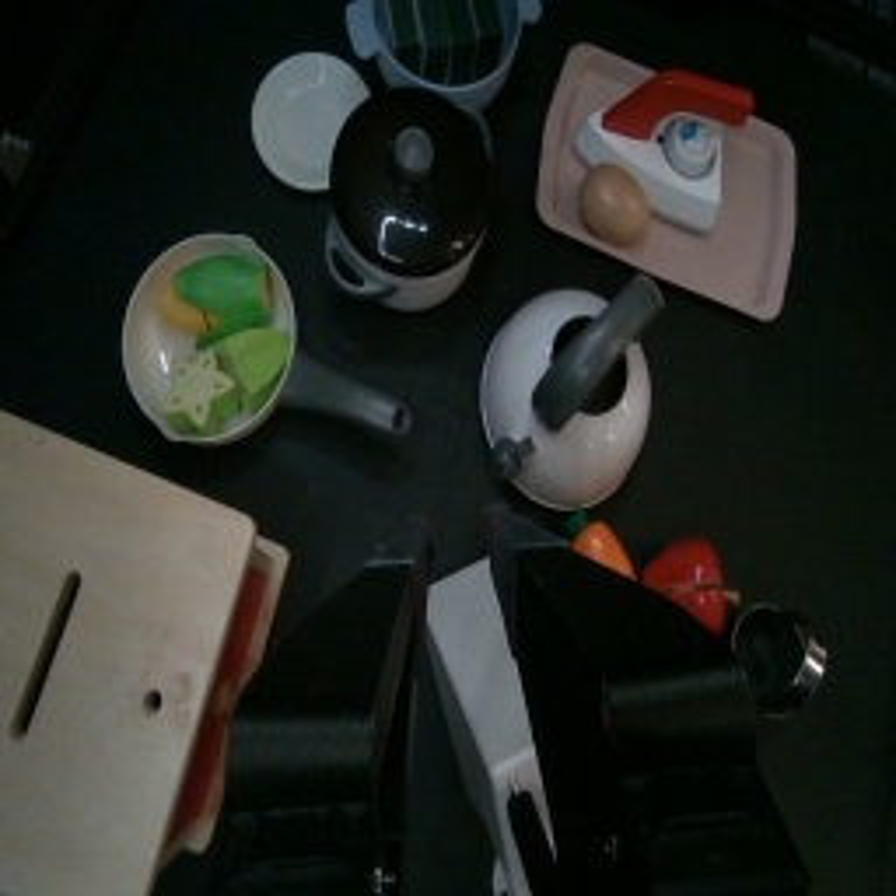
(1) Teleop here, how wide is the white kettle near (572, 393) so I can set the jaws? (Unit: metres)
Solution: ~0.112m.
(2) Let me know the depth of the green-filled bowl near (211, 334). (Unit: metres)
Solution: ~0.372m.
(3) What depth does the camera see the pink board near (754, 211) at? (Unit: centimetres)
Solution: ~46.0cm.
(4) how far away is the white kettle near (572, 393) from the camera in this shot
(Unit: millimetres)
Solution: ~301mm.
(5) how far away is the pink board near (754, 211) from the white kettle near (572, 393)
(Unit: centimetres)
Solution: ~28.0cm.
